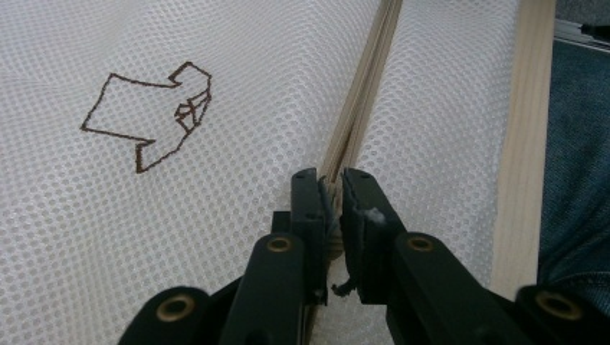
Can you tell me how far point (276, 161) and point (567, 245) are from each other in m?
0.22

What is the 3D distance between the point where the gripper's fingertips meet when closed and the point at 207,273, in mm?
54

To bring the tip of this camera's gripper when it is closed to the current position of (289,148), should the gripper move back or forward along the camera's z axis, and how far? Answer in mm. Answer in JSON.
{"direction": "forward", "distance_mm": 34}

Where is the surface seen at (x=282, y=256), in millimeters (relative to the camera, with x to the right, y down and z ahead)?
(-5, 19, 69)

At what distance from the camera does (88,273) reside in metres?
0.12

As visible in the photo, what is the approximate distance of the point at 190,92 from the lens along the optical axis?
0.547ft

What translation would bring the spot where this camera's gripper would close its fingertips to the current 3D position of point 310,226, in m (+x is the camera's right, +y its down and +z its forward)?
(-0.008, 0.006, -0.032)

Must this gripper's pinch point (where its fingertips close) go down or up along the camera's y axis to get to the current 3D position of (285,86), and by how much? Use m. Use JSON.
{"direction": "up", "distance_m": 0.053}

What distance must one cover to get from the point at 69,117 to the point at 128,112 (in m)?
0.03

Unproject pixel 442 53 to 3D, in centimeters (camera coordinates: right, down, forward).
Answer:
(7.4, -6.4, 16.8)

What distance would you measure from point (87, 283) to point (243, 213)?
0.06 metres

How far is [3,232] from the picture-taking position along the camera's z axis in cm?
12.0

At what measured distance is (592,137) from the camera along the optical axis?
0.690ft

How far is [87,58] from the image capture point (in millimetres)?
176

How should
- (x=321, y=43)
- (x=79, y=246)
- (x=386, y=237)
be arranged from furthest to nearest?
(x=321, y=43) → (x=79, y=246) → (x=386, y=237)

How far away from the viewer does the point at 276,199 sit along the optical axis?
5.11 inches

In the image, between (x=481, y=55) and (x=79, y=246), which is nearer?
(x=79, y=246)

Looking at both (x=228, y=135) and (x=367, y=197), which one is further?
(x=228, y=135)

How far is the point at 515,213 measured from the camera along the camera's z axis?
0.14 m

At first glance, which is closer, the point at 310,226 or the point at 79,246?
the point at 310,226

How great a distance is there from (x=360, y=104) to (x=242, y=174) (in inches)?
2.71

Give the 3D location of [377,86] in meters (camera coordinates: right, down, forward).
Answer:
(0.037, -0.044, 0.161)

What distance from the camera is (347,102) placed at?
16.1 centimetres

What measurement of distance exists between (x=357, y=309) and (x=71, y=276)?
10.6cm

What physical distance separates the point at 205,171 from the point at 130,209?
1.36 inches

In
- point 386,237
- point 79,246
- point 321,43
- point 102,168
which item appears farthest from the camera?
point 321,43

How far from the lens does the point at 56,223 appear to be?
0.410 feet
